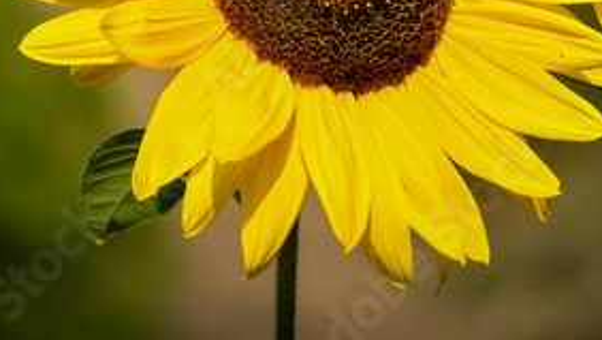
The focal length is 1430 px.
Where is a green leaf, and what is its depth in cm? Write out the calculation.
Location: (116, 189)
Opposite edges: (103, 242), (129, 131)
Span in the image = √((129 − 103)² + (242 − 131)²) = 114 px
True span ≈ 2.6 cm
Distance from the camera = focal length × true span ÷ span in the image = 1430 × 2.6 ÷ 114 = 32.6 cm
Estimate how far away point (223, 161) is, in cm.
31.8
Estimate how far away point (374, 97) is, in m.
0.356
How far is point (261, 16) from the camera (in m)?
0.346
